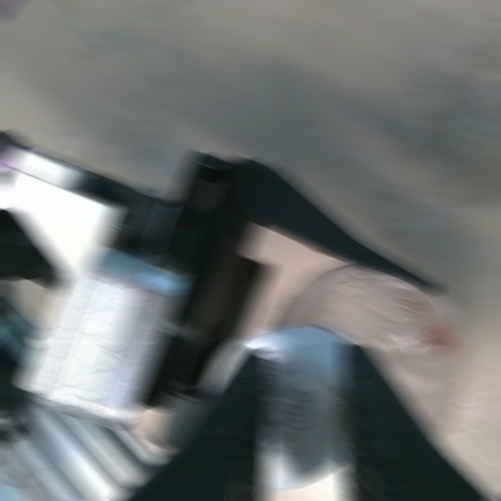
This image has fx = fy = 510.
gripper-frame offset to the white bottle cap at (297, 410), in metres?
Left: 0.002 metres / down: 0.005 metres / back: 0.004 metres

